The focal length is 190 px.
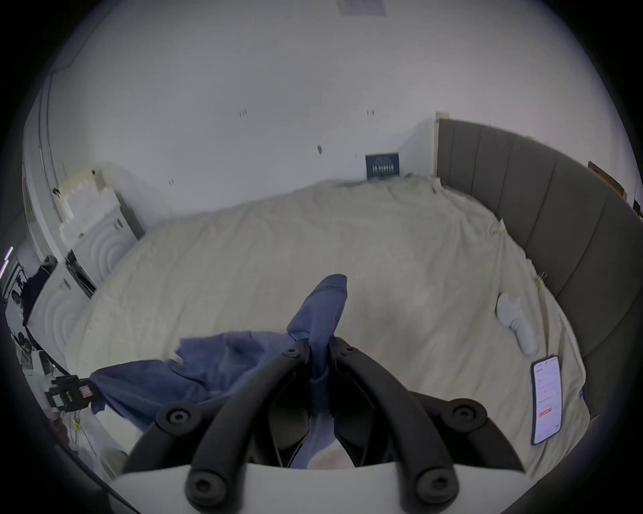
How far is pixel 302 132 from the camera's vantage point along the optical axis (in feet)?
2.598

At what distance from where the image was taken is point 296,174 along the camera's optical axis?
0.929m

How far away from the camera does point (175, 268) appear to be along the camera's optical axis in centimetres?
56.5

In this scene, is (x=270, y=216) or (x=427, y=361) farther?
(x=270, y=216)

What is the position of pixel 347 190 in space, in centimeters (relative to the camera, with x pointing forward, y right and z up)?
(78.6, 11.1, 29.0)

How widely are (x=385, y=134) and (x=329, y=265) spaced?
762 millimetres

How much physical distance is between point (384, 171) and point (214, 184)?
3.179ft

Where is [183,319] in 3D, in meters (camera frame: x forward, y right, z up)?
(0.388, -0.357, -0.160)

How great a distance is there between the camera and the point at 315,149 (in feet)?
2.771

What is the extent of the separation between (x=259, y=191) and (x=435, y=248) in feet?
3.039

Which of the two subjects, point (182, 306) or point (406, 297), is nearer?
point (406, 297)

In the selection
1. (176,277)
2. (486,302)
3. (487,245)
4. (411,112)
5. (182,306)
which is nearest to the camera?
(486,302)

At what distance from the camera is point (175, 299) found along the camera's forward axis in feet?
1.459

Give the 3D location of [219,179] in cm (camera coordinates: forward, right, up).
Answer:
(93.9, -59.5, 45.3)

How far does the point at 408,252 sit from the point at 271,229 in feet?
1.443

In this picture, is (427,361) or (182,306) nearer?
(427,361)

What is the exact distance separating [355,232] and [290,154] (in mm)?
621

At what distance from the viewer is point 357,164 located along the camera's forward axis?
886mm

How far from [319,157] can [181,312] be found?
2.885ft

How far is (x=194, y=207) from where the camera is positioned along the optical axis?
41.50 inches

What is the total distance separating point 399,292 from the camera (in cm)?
34.7

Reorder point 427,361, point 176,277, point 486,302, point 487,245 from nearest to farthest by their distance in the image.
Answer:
point 427,361 → point 486,302 → point 487,245 → point 176,277

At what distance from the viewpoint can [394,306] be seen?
330 mm
